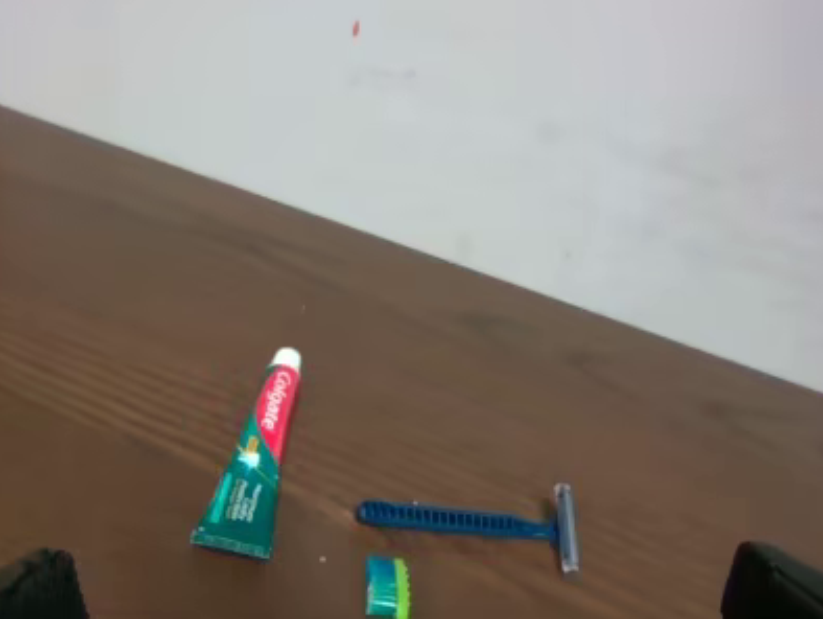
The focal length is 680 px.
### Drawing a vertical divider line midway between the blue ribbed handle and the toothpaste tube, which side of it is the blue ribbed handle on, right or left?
Right

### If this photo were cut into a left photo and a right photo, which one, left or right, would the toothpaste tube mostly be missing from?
Right

